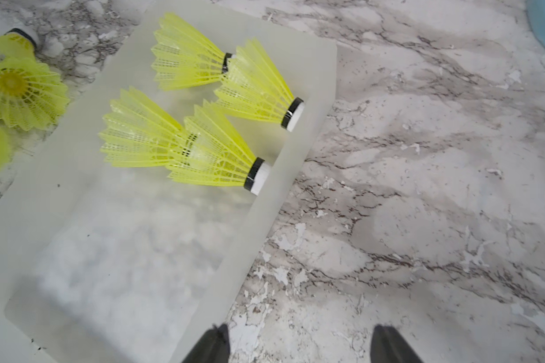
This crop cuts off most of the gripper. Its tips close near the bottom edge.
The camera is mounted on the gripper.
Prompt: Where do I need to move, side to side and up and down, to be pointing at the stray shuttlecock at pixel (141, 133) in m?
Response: 0.113 m to the left, 0.018 m up

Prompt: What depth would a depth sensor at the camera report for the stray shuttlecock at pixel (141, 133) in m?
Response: 0.218 m

